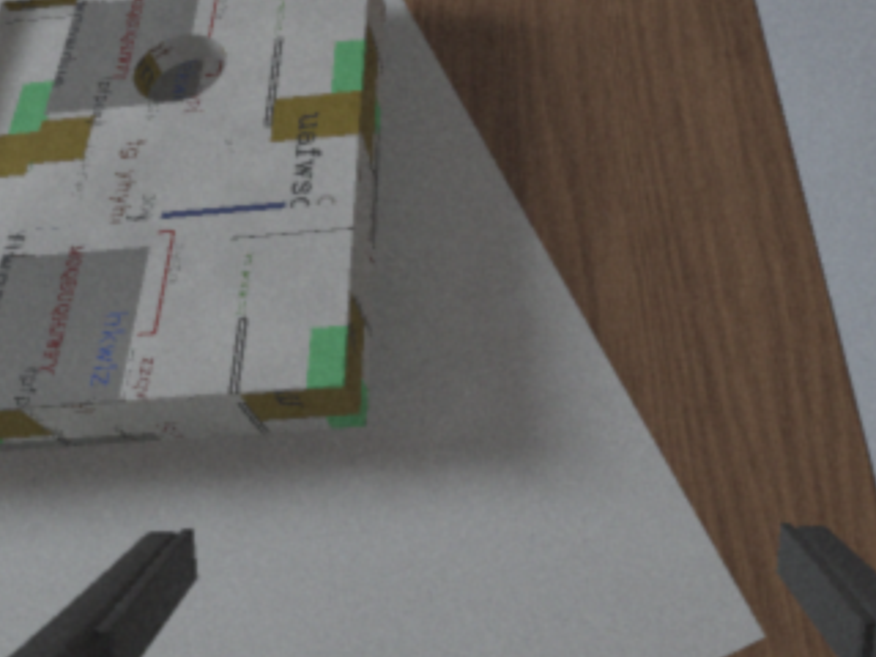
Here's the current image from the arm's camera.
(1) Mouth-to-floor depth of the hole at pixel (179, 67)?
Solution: 1.2 centimetres.
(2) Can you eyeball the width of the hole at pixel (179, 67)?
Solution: 3.6 centimetres.
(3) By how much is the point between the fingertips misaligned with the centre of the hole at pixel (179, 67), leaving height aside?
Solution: 24.3 centimetres.
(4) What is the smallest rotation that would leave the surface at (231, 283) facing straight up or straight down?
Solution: 0°.
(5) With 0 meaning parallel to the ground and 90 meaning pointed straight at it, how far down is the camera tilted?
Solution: 58°.
